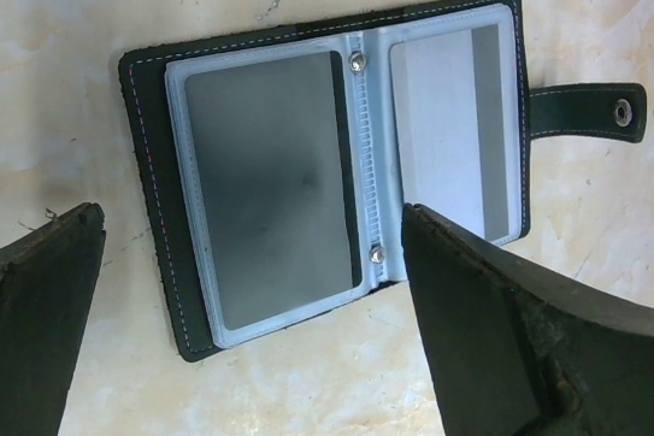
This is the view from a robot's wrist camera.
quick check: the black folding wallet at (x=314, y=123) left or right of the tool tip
Right
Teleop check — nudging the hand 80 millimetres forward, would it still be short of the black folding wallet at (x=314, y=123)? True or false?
False
